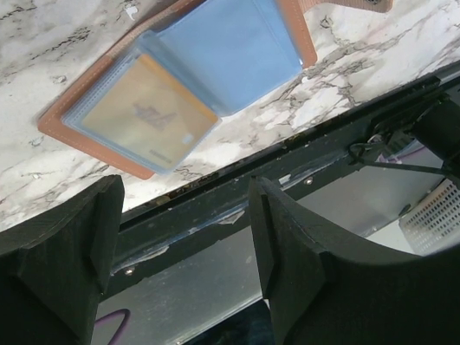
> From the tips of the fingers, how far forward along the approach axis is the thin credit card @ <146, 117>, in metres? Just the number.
0.066
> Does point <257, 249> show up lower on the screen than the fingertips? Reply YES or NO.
YES
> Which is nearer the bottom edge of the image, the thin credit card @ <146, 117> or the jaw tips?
the jaw tips
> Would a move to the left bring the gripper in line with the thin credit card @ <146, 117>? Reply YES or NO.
YES
